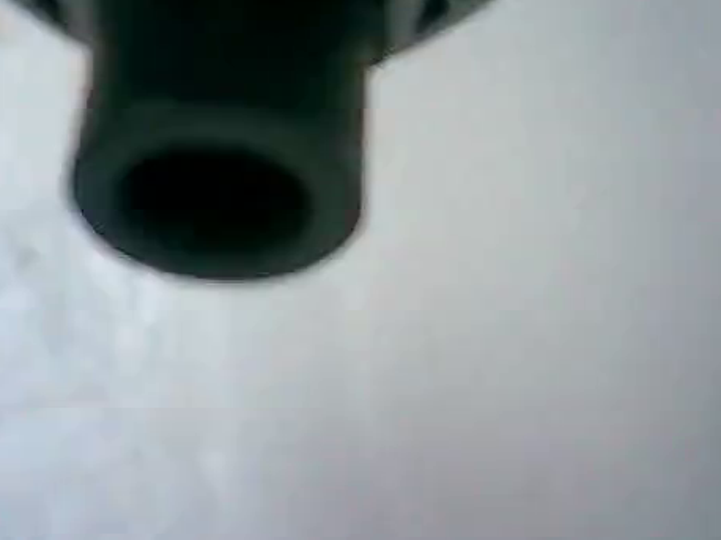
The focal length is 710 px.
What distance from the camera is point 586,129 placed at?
0.18 meters

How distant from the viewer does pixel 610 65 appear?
0.18 metres

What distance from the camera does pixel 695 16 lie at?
0.17 meters

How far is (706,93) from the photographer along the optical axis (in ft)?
0.58

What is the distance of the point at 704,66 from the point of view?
0.18 m

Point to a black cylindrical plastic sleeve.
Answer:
(219, 183)
